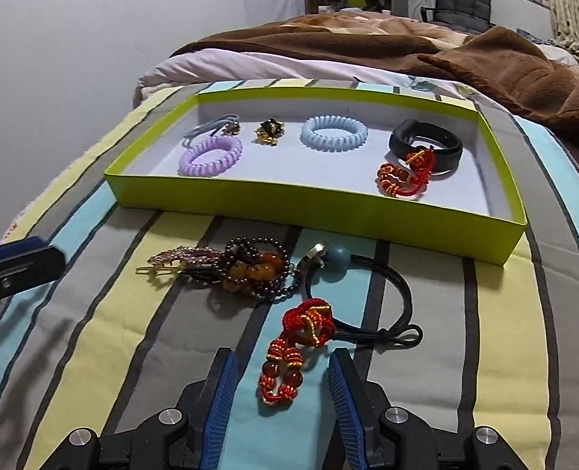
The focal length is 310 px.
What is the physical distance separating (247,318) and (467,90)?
53.8 centimetres

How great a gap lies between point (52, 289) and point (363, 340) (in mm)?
207

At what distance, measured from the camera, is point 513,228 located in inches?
5.10

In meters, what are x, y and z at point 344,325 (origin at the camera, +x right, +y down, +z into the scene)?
(0.025, 0.040, 0.132)

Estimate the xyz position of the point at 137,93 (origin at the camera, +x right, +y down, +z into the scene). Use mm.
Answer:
(-396, -395, 693)

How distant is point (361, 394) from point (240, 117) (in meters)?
0.28

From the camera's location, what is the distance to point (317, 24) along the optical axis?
853 mm

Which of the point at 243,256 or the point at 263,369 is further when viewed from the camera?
the point at 243,256

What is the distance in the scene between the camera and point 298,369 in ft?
0.38

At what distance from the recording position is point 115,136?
338mm

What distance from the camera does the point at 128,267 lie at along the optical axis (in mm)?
176

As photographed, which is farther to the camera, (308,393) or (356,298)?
(356,298)

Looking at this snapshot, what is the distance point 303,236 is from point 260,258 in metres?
0.04

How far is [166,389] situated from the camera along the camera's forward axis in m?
0.12

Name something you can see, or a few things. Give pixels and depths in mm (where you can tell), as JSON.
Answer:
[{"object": "teal bead", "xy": [337, 260], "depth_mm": 151}, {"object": "dark bead bracelet", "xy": [255, 268]}, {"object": "blue coil band", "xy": [333, 132]}, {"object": "pink hair clip", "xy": [178, 260], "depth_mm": 169}, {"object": "lime-green tray", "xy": [308, 200], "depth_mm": 162}, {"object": "gold charm", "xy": [268, 132], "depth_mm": 251}]

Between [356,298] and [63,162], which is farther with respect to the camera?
[63,162]

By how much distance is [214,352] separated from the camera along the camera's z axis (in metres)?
0.13

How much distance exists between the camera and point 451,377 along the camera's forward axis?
4.33 inches
